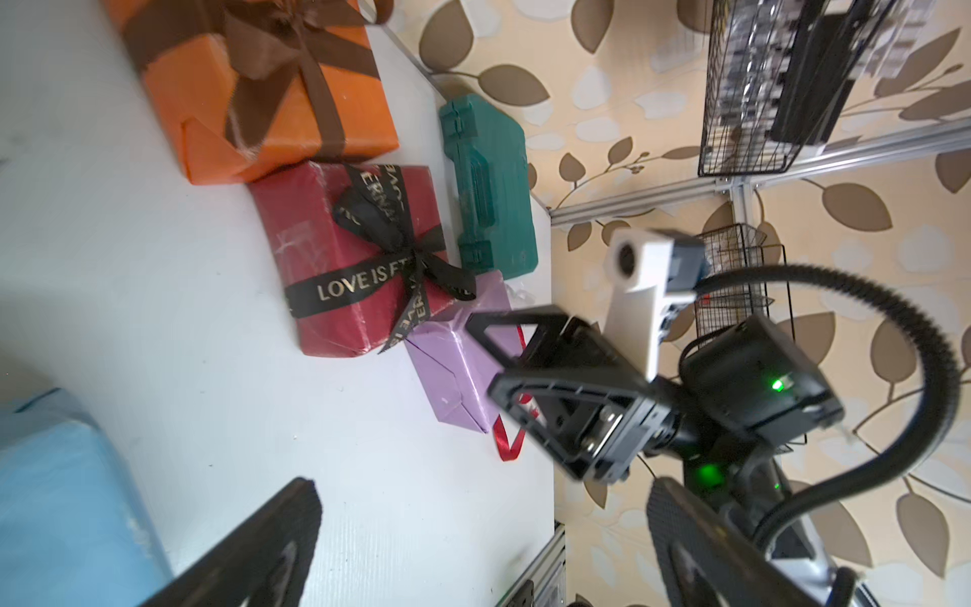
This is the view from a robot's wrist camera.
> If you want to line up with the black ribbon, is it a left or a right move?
Left.
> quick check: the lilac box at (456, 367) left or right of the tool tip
Left.
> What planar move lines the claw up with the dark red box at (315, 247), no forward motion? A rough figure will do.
Left 120 millimetres, up 12 millimetres.
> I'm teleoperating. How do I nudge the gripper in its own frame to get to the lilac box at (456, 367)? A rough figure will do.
Left 29 millimetres, down 135 millimetres, forward 234 millimetres.
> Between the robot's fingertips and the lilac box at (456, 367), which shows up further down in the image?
The robot's fingertips.
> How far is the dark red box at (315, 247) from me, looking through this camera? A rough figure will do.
241 millimetres.
